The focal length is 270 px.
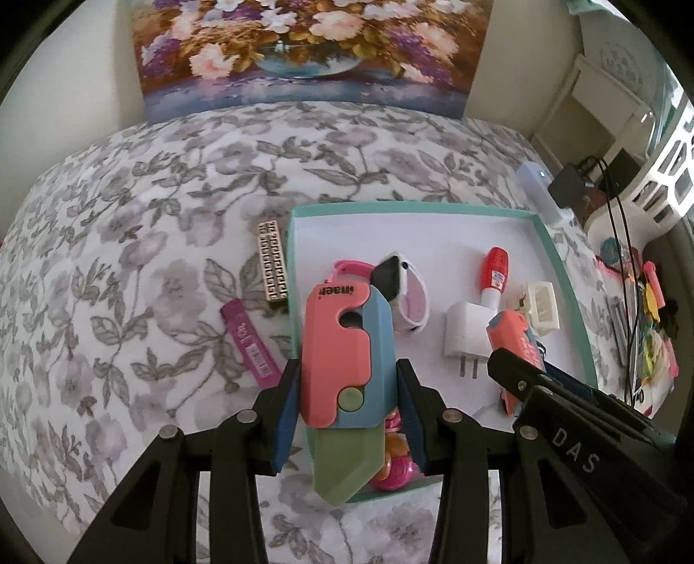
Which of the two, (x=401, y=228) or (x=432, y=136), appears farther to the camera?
(x=432, y=136)

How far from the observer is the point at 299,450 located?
17.3 cm

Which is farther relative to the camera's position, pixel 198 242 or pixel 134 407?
pixel 198 242

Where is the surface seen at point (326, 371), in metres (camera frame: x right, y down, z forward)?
(-0.008, 0.031, 0.110)

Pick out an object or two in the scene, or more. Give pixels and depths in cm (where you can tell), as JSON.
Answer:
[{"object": "teal tray", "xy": [557, 262], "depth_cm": 23.9}, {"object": "floral bedspread", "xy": [130, 243], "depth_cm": 22.5}, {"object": "white lattice basket", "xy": [668, 174]}, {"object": "carrot knife toy", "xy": [343, 347], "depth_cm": 11.4}]

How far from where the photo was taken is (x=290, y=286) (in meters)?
0.192

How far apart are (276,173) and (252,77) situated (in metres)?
0.232

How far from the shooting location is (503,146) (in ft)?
1.216

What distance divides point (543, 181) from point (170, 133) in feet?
1.984

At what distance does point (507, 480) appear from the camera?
0.186 feet

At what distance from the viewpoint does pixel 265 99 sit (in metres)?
0.342

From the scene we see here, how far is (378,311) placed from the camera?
0.403ft

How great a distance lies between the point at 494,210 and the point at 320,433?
0.276 meters

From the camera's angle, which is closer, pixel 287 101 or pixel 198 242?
pixel 198 242

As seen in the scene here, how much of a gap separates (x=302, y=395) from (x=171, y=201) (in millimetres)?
281

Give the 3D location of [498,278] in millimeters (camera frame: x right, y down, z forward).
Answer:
(143, -18, 221)

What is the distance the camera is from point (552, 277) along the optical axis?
247 millimetres

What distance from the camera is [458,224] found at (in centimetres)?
26.1
